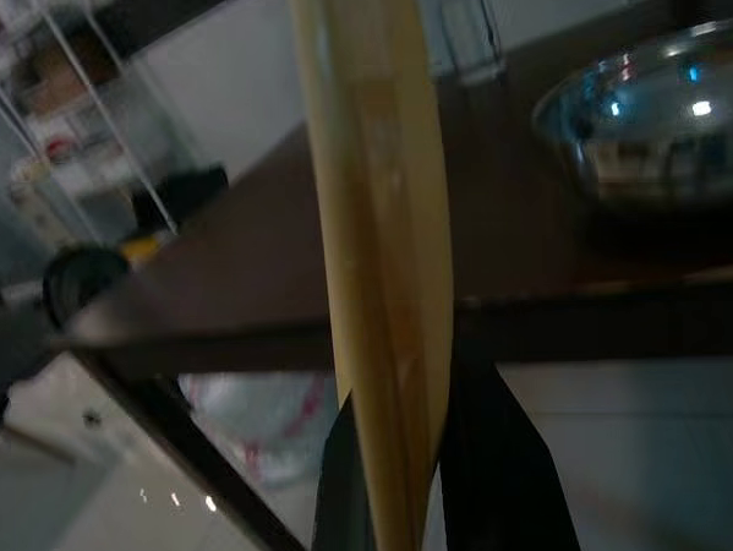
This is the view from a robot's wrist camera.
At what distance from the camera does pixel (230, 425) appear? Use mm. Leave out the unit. 926
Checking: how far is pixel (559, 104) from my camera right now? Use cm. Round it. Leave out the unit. 33
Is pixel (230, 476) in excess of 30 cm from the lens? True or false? True.
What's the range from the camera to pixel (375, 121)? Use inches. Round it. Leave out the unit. 3
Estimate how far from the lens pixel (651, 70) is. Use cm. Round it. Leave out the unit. 32
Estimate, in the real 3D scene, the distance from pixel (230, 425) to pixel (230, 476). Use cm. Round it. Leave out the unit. 26
